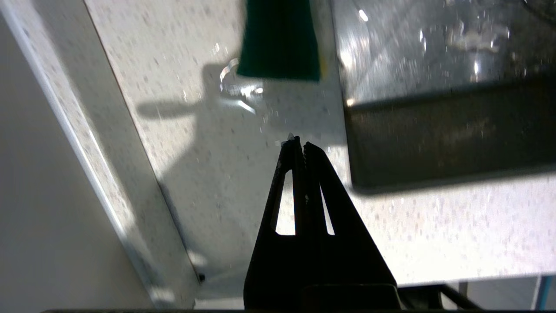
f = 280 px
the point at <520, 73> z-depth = 14 in
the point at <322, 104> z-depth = 8 in
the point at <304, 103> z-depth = 8 in
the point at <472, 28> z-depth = 14 in
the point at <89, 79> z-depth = 7 in
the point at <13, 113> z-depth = 6 in
